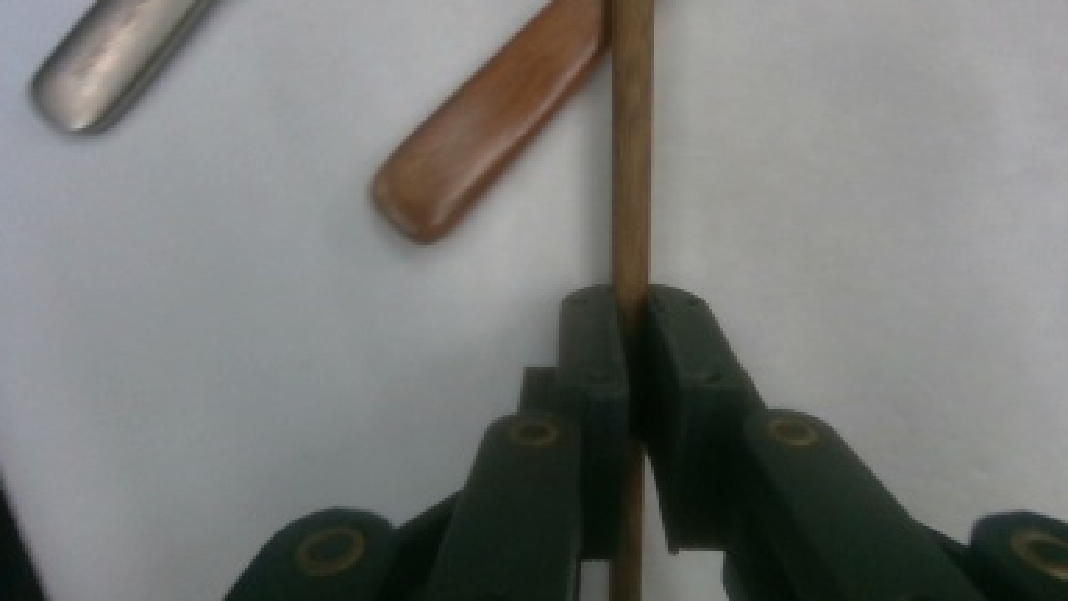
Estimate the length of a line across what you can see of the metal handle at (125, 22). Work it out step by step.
Actual span ≈ 1.4 cm
Endpoints: (97, 0), (168, 58)
Span in the image = √((168 - 97)² + (58 - 0)²) = 92 px
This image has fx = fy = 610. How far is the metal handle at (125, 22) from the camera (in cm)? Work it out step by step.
Depth = focal length × actual span / span in the image = 610 × 1.4 / 92 = 9.3 cm
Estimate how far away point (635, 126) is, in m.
0.09
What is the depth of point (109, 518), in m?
0.10
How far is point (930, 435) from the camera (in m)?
0.12
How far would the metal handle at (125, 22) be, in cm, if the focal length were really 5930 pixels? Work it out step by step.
Depth = focal length × actual span / span in the image = 5930 × 1.4 / 92 = 90.2 cm
